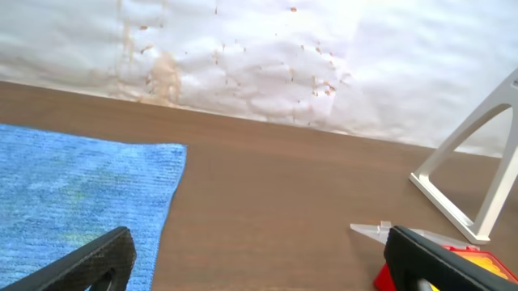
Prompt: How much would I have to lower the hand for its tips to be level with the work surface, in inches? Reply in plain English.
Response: The drop is 6.8 inches.

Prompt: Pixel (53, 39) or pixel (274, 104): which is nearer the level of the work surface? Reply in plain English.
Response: Pixel (274, 104) is lower.

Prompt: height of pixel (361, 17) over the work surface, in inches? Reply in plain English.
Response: Its height is 10.2 inches.

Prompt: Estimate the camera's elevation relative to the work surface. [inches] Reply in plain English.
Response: The camera is at 9.8 inches.

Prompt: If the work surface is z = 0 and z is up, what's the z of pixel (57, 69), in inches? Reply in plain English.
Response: Its height is 1.6 inches.

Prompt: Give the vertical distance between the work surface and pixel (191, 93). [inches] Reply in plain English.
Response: Its height is 1.4 inches.

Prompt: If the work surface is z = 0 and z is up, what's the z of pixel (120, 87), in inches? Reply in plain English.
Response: It's 0.9 inches up.

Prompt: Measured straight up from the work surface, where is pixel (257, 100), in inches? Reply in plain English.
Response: It's 1.8 inches up.

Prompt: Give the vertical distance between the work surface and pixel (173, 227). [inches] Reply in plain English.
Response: Its height is 0.0 inches.

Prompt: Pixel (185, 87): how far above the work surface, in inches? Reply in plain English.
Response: It's 1.9 inches up.

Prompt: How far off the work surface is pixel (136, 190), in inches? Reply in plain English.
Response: It's 0.0 inches up.

